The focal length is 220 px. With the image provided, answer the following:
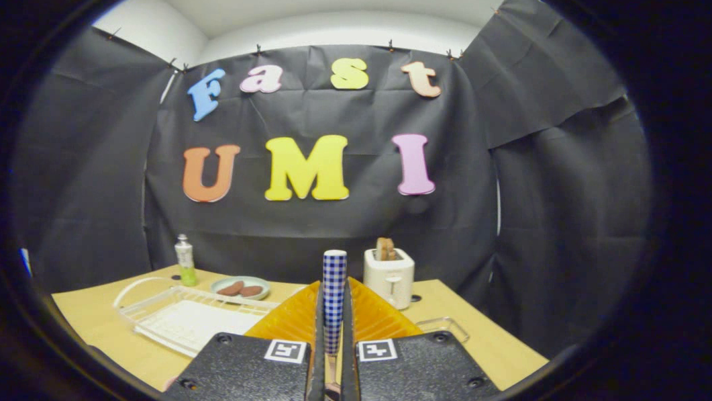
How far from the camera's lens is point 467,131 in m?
0.934

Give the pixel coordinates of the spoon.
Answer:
(334, 299)

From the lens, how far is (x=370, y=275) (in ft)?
1.802

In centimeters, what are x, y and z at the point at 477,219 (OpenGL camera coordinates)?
(57.9, -10.3, -90.6)

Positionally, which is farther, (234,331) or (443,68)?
(443,68)

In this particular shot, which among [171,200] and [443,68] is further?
[443,68]

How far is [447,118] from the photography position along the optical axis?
0.925 meters

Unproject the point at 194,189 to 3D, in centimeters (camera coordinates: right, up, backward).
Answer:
(-72.5, 5.7, -78.1)

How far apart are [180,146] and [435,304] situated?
1296 millimetres

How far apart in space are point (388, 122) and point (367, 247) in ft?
2.074

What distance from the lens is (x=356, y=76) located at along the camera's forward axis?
0.912 m

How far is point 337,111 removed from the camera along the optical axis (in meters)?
0.893

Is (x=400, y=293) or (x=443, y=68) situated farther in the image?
(x=443, y=68)

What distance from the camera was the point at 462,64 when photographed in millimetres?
952

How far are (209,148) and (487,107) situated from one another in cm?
139.4

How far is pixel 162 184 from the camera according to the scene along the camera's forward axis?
733 millimetres

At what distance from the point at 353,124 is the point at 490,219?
2.706 ft

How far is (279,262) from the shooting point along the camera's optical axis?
0.820 metres
